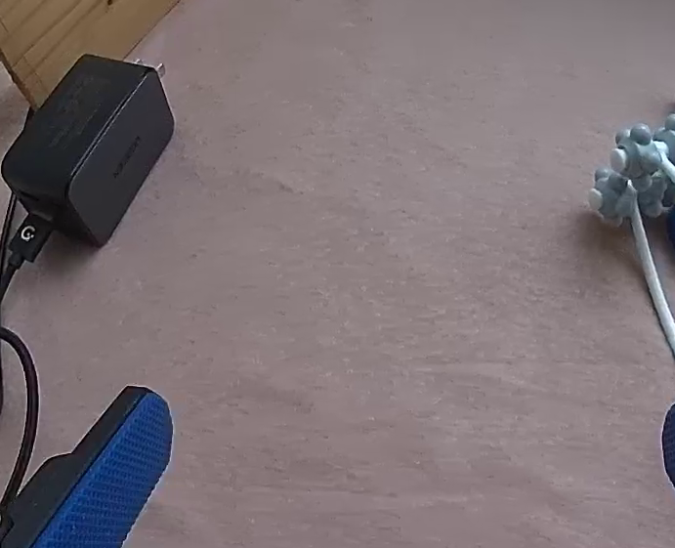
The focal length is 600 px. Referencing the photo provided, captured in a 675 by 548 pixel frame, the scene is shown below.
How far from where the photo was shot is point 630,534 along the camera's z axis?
0.17m

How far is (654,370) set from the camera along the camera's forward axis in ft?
0.63

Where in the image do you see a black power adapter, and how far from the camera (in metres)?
(86, 160), 0.199 metres

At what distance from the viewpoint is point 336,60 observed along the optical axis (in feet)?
0.89

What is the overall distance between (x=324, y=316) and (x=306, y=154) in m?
0.07

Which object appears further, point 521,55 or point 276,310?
point 521,55

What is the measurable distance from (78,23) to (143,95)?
0.07m

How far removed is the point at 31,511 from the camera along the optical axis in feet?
0.25

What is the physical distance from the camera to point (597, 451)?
0.595ft

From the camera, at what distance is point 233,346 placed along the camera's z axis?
0.678 feet

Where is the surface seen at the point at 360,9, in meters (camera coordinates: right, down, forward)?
(0.010, -0.136, 0.289)

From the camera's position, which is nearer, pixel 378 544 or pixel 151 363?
pixel 378 544

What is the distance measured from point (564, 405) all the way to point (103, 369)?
0.16m

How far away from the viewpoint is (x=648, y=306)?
205 mm

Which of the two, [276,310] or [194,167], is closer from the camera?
[276,310]

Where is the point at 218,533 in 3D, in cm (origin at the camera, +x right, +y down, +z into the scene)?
(-3.9, 8.3, 17.7)

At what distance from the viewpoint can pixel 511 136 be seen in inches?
9.64

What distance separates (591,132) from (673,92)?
0.203ft
